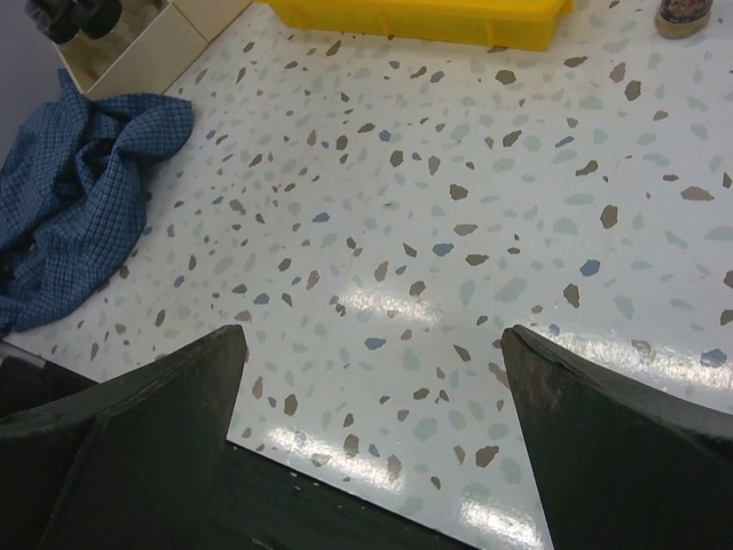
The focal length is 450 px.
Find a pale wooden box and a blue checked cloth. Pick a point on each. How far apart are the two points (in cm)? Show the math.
Pale wooden box: pixel (174, 40), depth ~ 59.8 cm
Blue checked cloth: pixel (72, 201), depth ~ 55.3 cm
Offset in the image plane ~ 24.8 cm
Depth offset = 59.8 - 55.3 = 4.5 cm
Straight-line distance = sqrt(offset in the image plane**2 + depth offset**2) = sqrt(24.8**2 + 4.5**2) = 25.2 cm
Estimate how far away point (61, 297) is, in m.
0.550
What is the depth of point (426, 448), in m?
0.354
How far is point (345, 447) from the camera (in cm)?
37.9
